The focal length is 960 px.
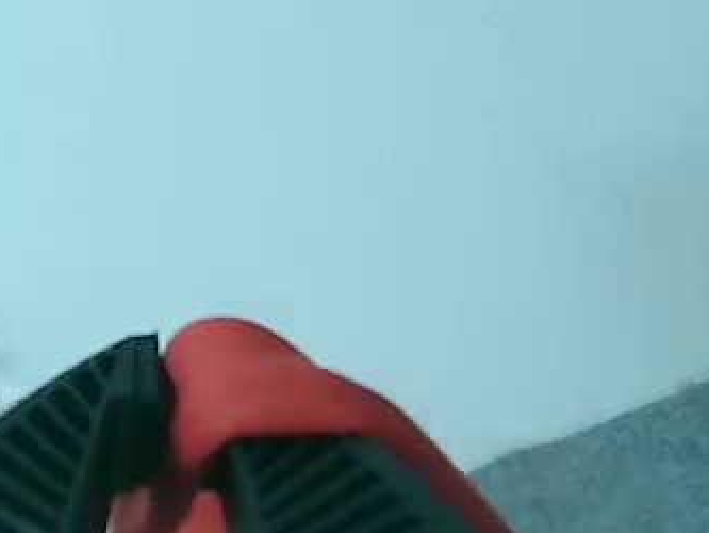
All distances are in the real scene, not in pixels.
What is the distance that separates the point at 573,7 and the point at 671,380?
0.758 feet

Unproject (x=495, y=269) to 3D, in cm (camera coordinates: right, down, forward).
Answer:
(7.7, 0.1, 55.1)

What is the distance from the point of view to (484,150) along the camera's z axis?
20.29 inches

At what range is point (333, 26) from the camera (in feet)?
1.571

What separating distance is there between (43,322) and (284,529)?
0.502 meters

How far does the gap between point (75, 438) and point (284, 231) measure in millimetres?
431

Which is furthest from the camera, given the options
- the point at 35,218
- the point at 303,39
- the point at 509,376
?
the point at 509,376

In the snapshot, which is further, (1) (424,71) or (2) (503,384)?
(2) (503,384)

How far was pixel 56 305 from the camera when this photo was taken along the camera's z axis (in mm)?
561

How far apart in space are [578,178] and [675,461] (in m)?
0.164

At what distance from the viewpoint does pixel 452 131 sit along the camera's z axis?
1.671 feet

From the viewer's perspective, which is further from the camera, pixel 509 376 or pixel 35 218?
pixel 509 376

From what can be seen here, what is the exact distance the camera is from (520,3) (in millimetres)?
475

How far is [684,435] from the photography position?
0.567 m

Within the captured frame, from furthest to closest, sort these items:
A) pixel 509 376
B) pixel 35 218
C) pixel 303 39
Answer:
pixel 509 376 > pixel 35 218 > pixel 303 39

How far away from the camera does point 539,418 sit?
601 mm

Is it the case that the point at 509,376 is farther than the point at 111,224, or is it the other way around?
the point at 509,376

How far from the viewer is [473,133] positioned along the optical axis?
1.674 ft

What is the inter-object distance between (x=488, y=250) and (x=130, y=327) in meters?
0.213

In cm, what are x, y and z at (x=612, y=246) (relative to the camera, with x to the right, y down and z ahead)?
(13.8, -1.2, 54.5)

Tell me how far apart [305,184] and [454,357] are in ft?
0.460

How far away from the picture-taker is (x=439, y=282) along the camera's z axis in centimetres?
55.4

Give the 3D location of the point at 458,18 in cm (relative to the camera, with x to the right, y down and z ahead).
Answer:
(5.1, -12.2, 47.8)
